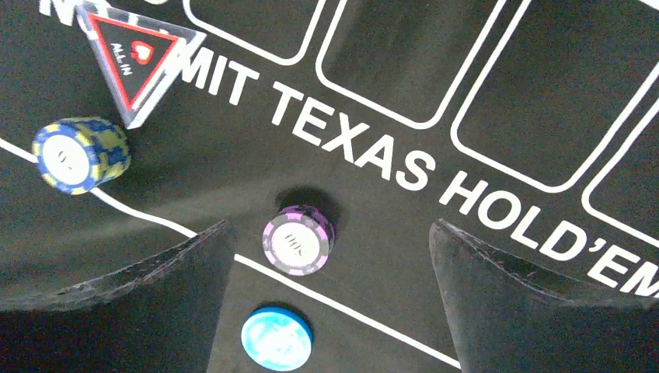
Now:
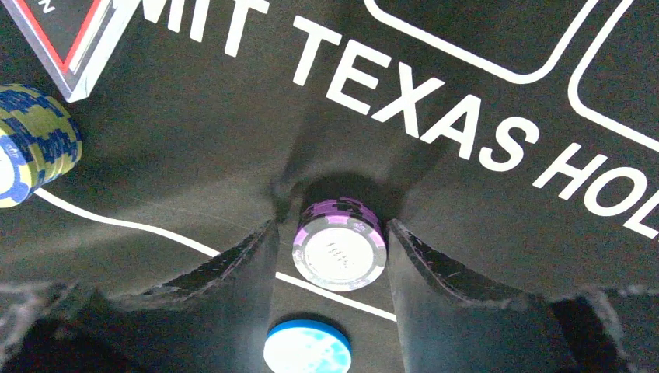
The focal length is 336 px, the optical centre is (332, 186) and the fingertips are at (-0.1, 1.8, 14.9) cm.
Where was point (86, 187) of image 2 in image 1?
[128, 189]
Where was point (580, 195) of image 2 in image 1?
[474, 211]
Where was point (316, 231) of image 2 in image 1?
[279, 225]
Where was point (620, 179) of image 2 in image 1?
[501, 200]
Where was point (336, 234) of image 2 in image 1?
[293, 228]
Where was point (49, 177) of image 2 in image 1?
[107, 176]
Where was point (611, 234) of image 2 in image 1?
[505, 243]
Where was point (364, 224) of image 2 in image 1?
[312, 220]
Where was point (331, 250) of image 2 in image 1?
[290, 240]
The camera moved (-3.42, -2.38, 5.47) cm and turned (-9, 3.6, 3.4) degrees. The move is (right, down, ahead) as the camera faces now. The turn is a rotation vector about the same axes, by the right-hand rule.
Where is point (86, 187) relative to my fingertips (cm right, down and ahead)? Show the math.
Same point in image 1: (128, 189)
Lens distortion: small
Corrected for the turn = (128, 189) rotated by (9, -3.6, -3.4) degrees = (95, 148)
Shift in y = 148 − 187 = -39 px
Pixels from centre = 148 − 186 = -38 px
Depth = (focal length × move down − pixels from centre × move ahead) ÷ shift = (336 × (-2.38) − (-38) × 5.47) ÷ (-39) = (-799.68 − (-207.86)) ÷ (-39) = -591.82 ÷ (-39) = 15.2 cm
Right of the camera ≈ -11.3 cm
Down from the camera ≈ 0.0 cm
Offset = (right, down, depth) − fingertips = (-11.3, 0.0, 15.2) − (-0.1, 1.8, 14.9) = (-11.2, -1.8, 0.3) cm
Between the fingers? no
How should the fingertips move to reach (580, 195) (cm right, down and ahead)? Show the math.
Same point in image 1: (474, 211)
Lens distortion: small
Corrected for the turn = (474, 211) rotated by (9, -3.6, -3.4) degrees = (450, 150)
Shift in x = 450 − 580 = -130 px
Pixels from centre = 450 − 332 = 118 px
Depth = (focal length × move right − pixels from centre × move ahead) ÷ shift = (336 × (-3.42) − 118 × 5.47) ÷ (-130) = (-1149.12 − 645.46) ÷ (-130) = -1794.58 ÷ (-130) = 13.8 cm
Right of the camera = (x − centre x) × depth ÷ focal length = (580 − 332) × 13.8 ÷ 336 = 10.2 cm
Down from the camera = (y − centre y) × depth ÷ focal length = (195 − 186) × 13.8 ÷ 336 = 0.4 cm
Offset = (right, down, depth) − fingertips = (10.2, 0.4, 13.8) − (-0.1, 1.8, 14.9) = (10.3, -1.4, -1.1) cm
Between the fingers? no
